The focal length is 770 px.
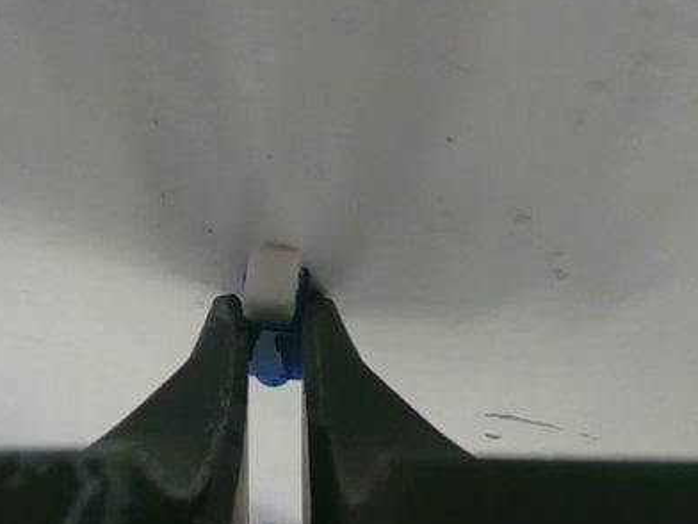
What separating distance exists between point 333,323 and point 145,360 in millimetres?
106

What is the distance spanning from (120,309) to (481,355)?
0.08 metres

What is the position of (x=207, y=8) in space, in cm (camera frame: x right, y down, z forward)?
(-1.7, -3.1, 9.1)

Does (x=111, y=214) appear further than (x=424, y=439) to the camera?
Yes

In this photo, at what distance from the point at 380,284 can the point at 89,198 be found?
2.20 inches

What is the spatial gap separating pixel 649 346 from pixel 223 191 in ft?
0.27

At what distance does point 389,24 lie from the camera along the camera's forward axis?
0.09 m

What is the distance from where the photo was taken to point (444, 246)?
0.425 ft

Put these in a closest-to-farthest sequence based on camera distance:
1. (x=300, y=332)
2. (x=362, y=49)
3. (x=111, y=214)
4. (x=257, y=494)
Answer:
1. (x=257, y=494)
2. (x=362, y=49)
3. (x=300, y=332)
4. (x=111, y=214)

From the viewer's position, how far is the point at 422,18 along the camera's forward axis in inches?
3.43

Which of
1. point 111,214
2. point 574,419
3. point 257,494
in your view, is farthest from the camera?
point 574,419

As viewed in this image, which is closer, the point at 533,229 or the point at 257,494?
the point at 257,494

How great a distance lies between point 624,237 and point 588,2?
0.05 metres

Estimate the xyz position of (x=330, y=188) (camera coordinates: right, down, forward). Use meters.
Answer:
(-0.003, -0.012, 0.120)

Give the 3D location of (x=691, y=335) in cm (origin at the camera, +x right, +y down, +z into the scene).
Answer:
(6.0, 1.3, 14.1)

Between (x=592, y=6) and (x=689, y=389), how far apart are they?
10.4 centimetres

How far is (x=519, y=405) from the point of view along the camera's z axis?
0.605ft

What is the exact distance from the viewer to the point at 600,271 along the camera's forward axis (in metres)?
0.13

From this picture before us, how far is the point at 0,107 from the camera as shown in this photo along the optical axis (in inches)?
4.62

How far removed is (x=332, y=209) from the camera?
125 mm

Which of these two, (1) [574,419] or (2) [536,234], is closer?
(2) [536,234]

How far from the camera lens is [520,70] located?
0.301ft

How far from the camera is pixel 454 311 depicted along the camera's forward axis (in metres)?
0.15
